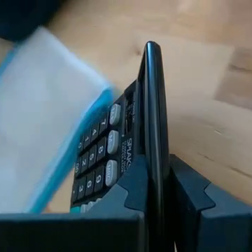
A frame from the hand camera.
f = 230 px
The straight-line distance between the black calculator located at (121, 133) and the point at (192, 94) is 8 cm.
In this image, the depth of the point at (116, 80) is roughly 24 cm.
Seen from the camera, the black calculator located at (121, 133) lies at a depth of 14 cm.
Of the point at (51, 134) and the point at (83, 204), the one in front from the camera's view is the point at (83, 204).
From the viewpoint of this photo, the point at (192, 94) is 18 cm away.
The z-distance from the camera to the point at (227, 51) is 18 cm.
